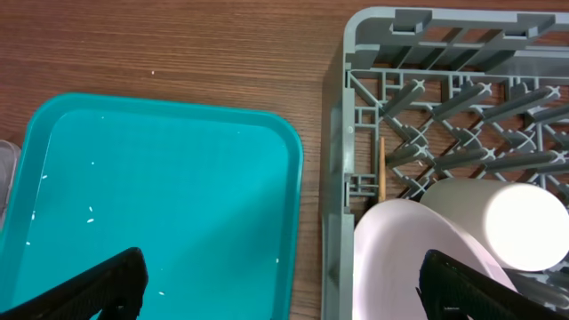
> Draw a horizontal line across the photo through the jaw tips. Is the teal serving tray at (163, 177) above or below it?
Above.
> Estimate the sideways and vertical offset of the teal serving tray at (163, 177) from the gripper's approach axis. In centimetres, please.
13.2 left; 7.8 down
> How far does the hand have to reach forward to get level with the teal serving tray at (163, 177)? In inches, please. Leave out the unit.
8.1
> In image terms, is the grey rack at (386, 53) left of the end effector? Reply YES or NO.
NO.
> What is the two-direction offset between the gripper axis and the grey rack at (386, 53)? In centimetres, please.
10.2 right; 4.8 up
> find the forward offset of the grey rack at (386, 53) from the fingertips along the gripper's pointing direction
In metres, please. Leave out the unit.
0.233
